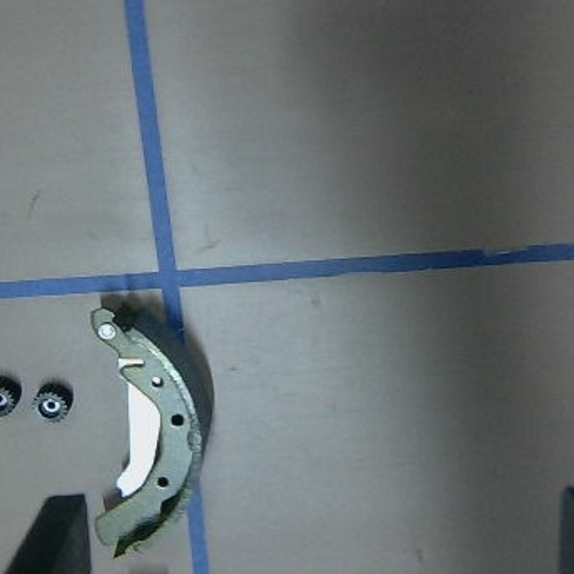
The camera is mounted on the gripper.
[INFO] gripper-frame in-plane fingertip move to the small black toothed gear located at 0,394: Left 17 centimetres, down 7 centimetres.
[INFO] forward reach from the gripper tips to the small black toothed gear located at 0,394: 29 centimetres.
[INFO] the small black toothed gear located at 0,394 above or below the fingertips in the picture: Above.
